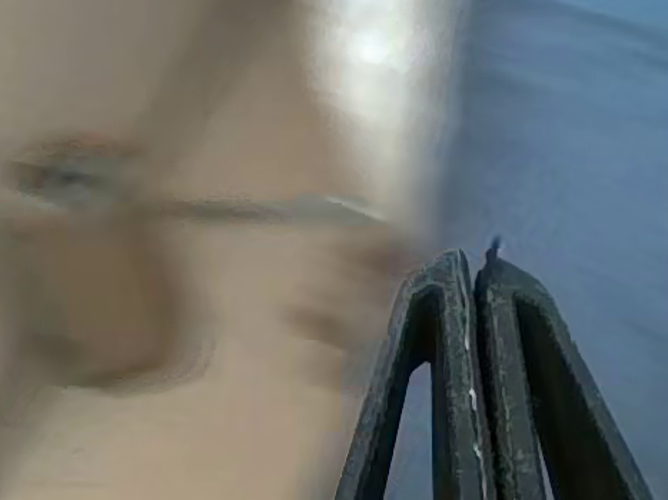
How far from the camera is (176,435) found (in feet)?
3.490

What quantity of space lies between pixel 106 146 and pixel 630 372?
2.806ft

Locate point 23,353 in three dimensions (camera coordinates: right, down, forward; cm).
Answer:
(-38.8, 13.2, 118.4)

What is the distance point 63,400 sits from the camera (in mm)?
1139

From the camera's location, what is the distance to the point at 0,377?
1138mm

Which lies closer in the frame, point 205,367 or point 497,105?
point 497,105

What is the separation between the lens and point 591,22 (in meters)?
0.559

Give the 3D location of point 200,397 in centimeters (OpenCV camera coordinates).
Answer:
(-15.7, 17.7, 110.2)

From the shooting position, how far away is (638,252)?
1.305 feet

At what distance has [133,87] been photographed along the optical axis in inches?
59.51

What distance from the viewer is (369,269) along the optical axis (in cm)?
121.9

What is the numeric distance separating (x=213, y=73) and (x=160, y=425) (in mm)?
832

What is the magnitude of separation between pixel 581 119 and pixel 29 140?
831mm

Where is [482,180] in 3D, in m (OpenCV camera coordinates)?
(0.074, -0.034, 0.464)

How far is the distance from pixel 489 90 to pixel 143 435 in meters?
0.695

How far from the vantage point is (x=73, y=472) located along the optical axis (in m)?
1.048

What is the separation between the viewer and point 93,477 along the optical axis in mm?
1035

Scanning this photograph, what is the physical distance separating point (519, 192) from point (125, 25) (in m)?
1.174

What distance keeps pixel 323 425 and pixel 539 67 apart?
0.595m

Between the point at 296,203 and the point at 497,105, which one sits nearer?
the point at 497,105
